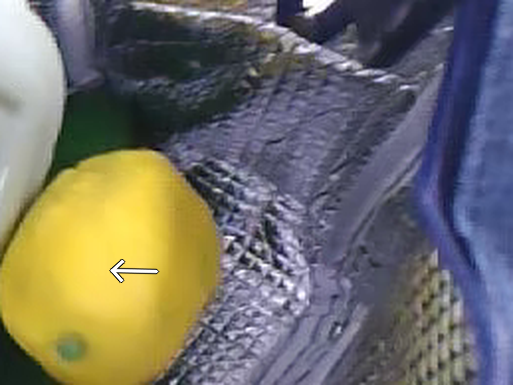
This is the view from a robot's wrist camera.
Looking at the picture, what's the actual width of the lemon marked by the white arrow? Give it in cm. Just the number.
4.7
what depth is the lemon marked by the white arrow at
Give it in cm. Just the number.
20.4
